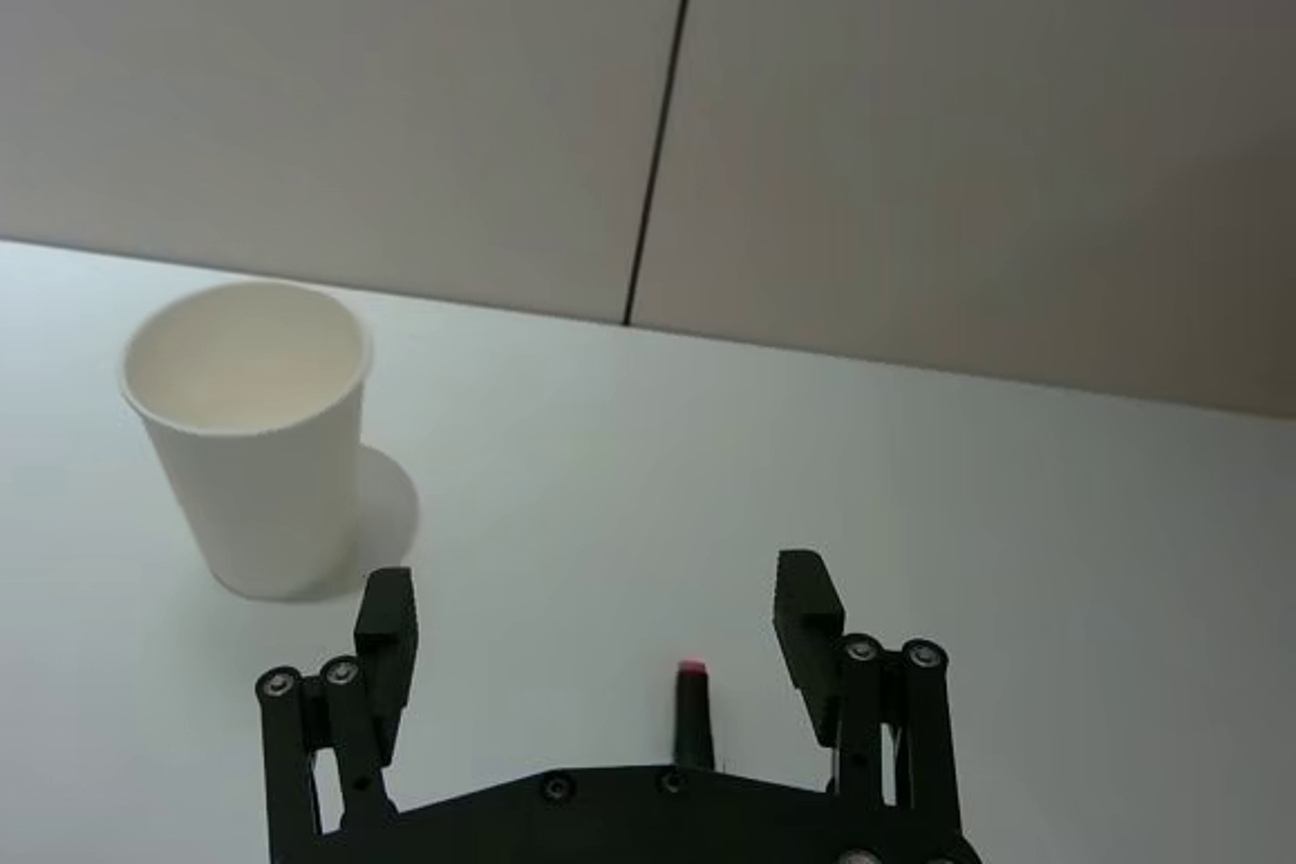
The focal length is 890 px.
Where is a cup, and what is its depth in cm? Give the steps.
Location: (245, 377)
Endpoints: (209, 290), (344, 563)
Span in pixels = sqrt((344 - 209)^2 + (563 - 290)^2) = 305 px
True span: about 12.8 cm
Depth = focal length * true span / span in pixels = 890 * 12.8 / 305 = 37.4 cm
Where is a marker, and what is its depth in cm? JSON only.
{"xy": [692, 683], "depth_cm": 34.7}
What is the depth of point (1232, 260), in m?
0.469
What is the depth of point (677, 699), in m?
0.348
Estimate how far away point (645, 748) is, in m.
0.344
